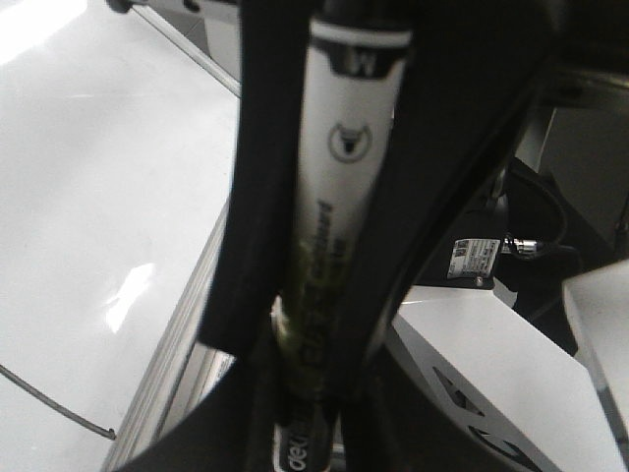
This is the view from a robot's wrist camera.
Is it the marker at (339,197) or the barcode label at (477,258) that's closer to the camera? the marker
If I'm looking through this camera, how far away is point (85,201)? 30 centimeters
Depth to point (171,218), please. 34 centimeters
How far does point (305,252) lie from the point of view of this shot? 8 centimeters
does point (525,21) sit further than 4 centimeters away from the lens yes
